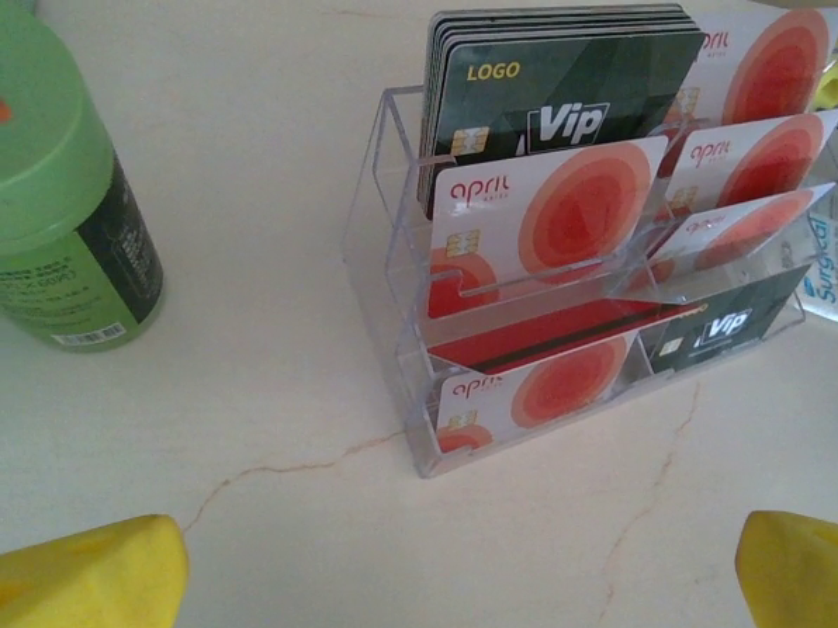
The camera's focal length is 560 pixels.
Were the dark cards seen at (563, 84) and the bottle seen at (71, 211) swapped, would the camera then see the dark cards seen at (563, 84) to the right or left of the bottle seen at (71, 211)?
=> left
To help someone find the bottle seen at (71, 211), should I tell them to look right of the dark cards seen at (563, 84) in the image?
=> no
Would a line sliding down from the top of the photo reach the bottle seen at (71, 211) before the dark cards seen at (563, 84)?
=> no
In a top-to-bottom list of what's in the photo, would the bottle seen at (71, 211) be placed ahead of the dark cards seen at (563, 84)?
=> no
